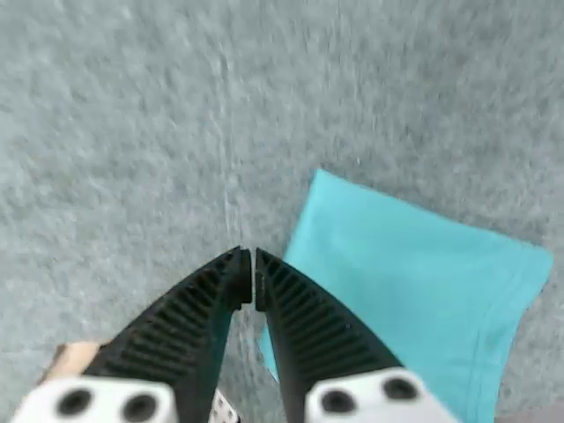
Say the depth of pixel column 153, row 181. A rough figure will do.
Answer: 25 centimeters
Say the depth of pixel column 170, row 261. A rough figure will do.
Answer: 26 centimeters
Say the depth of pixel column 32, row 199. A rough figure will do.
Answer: 25 centimeters
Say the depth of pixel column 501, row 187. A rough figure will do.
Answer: 27 centimeters
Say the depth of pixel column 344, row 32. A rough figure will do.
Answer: 24 centimeters
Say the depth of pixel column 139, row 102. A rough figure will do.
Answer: 24 centimeters
